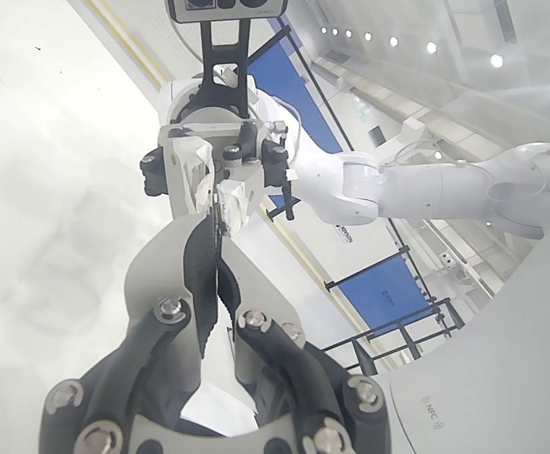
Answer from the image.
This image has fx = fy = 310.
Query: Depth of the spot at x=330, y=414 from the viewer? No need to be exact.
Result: 3 inches
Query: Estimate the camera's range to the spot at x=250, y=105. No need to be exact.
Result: 10 inches
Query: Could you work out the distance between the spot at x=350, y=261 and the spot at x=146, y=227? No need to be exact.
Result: 162 inches
